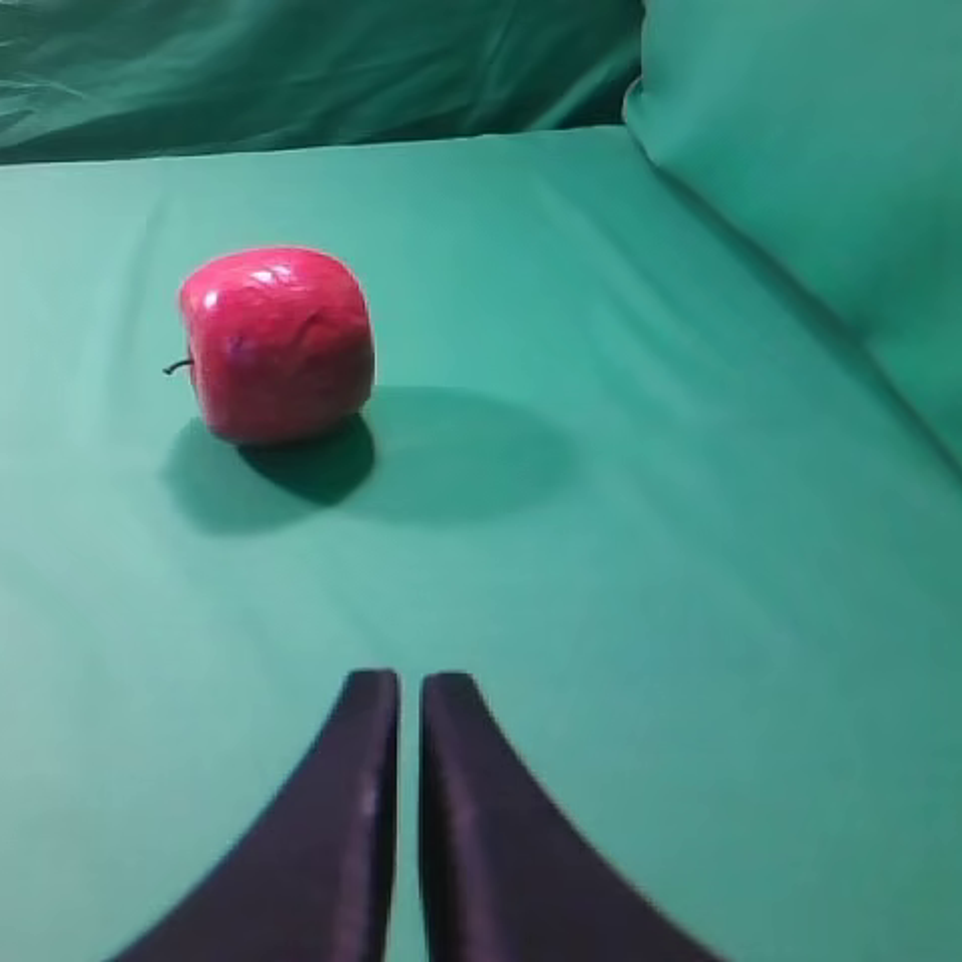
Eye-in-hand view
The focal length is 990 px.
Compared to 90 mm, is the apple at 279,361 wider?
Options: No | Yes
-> No
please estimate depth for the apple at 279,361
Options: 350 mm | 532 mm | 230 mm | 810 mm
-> 350 mm
